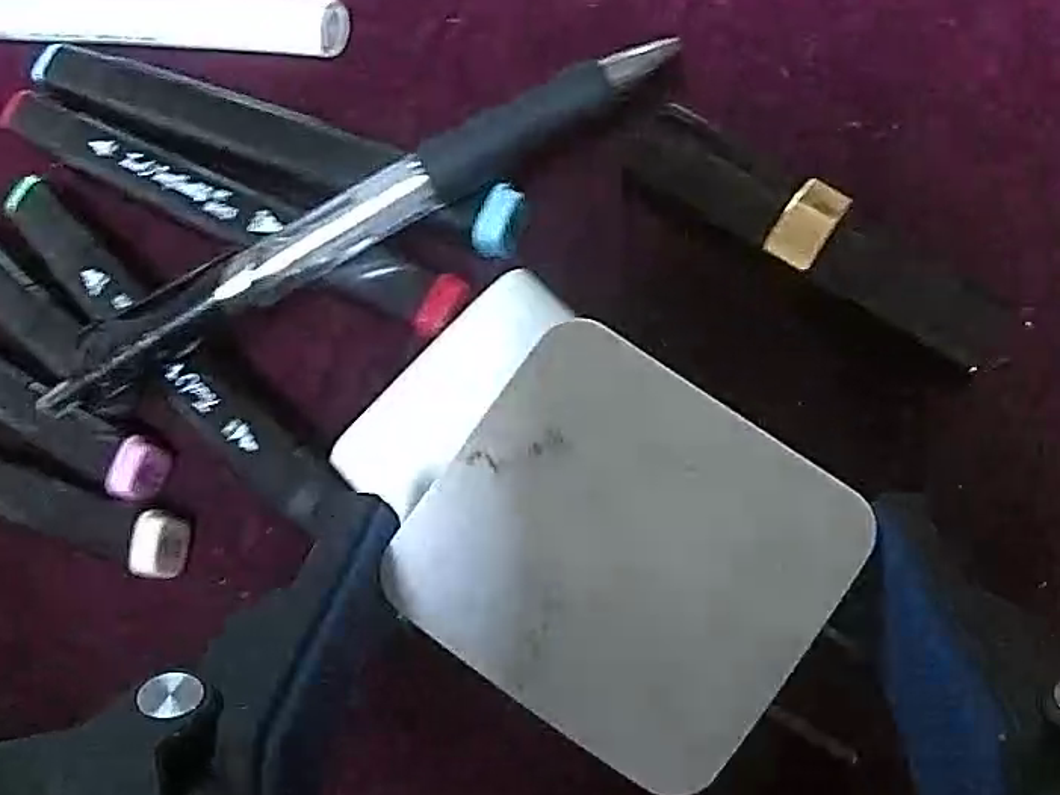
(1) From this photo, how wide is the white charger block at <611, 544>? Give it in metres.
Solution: 0.045 m
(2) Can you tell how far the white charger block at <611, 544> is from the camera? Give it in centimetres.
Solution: 10.9 cm
